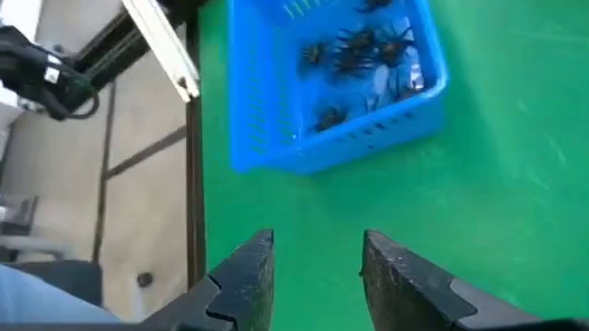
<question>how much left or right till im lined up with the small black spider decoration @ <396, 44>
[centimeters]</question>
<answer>5 centimeters right</answer>
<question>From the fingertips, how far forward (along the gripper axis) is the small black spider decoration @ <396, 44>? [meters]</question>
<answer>0.14 meters</answer>
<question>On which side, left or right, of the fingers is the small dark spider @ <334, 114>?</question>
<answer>right</answer>
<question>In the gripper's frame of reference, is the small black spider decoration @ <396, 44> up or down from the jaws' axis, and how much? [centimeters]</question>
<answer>6 centimeters up</answer>
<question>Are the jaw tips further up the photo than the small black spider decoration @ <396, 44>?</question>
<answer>no</answer>
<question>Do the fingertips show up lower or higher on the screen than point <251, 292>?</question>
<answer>higher</answer>
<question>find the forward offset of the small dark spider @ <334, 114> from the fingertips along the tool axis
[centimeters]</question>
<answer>14 centimeters</answer>
